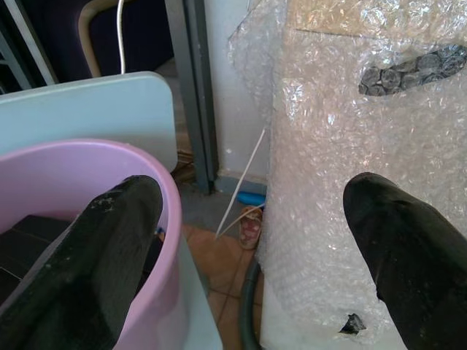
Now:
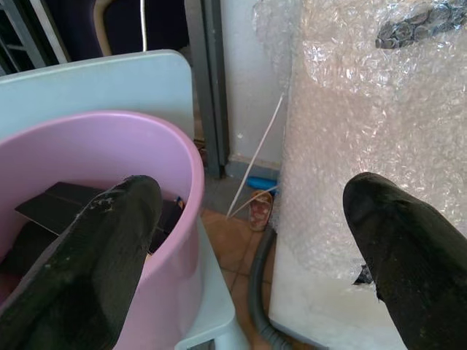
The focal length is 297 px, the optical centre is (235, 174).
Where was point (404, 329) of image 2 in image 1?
on the gripper
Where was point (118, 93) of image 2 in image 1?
[94, 119]
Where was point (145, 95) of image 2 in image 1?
[123, 120]
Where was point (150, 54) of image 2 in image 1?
[128, 77]
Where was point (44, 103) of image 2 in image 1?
[13, 131]
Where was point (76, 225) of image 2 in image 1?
on the gripper
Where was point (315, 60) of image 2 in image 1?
[294, 100]
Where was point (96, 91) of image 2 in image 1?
[70, 117]
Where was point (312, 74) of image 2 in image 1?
[291, 114]
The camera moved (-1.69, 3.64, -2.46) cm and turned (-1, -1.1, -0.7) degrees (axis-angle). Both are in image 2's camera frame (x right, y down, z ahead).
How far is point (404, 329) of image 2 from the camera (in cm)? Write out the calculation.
Match in image 1: it moves with the camera, so can't triangulate
Depth by eye: about 7.2 cm
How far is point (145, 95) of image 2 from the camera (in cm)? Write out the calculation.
Match in image 1: (123, 120)
Lens distortion: small
With the camera's turn undone = (123, 120) rotated by (1, 1.1, 0.7) degrees = (130, 114)
Shift in y = 114 - 95 = 19 px
Pixels from centre = 114 - 174 = -60 px
Depth = (focal length * move down - pixels from centre * move ahead) / shift = (297 * 3.64 - (-60) * (-2.46)) / 19 = (1081.08 - 147.6) / 19 = 933.48 / 19 = 49.1 cm
